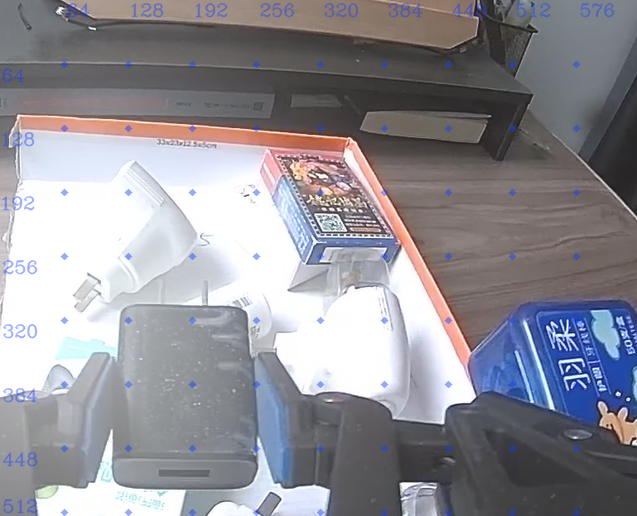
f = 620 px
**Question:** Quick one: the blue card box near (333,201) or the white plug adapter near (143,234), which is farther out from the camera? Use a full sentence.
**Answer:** Looking at the white plug adapter near (143,234) and the blue card box near (333,201), the one further back is the blue card box.

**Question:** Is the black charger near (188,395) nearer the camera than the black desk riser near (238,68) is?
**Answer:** yes

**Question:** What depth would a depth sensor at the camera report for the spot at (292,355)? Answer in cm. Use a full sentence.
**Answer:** The spot at (292,355) lies at roughly 28.9 centimetres from the camera.

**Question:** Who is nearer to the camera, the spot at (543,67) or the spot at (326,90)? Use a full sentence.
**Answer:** Between the spot at (543,67) and the spot at (326,90), the one closer to the camera is the spot at (326,90).

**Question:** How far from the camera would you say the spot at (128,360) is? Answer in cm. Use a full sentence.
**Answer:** The spot at (128,360) lies at roughly 14.2 centimetres from the camera.

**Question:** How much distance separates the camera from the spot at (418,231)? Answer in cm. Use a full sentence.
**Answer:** From where the picture was taken, the spot at (418,231) is about 46.5 centimetres away.

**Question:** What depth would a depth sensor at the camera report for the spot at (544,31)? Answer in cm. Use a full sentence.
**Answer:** Measured from the camera, the spot at (544,31) is 80.3 centimetres away.

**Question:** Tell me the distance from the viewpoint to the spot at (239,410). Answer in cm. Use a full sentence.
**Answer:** The camera sees the spot at (239,410) at a depth of 13.9 centimetres.

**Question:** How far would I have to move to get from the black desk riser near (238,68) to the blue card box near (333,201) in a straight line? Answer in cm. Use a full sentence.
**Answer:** The straight-line distance between the black desk riser near (238,68) and the blue card box near (333,201) is 12.6 centimetres.

